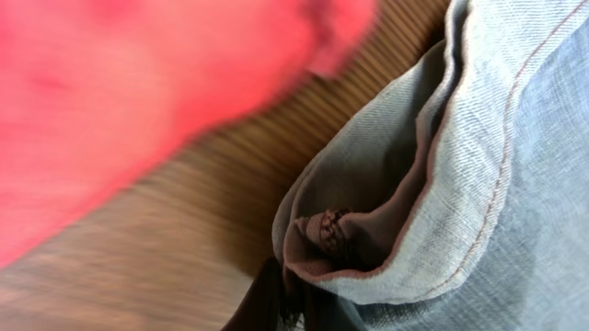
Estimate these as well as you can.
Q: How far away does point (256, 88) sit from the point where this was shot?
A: approximately 8.3 centimetres
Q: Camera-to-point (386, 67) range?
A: approximately 9.7 centimetres
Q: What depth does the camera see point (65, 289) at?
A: approximately 9.1 centimetres
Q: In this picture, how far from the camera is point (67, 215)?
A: approximately 7.9 centimetres
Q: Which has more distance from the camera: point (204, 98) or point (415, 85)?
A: point (415, 85)
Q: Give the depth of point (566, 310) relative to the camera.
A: approximately 18.2 centimetres
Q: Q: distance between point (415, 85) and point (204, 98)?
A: approximately 7.0 centimetres
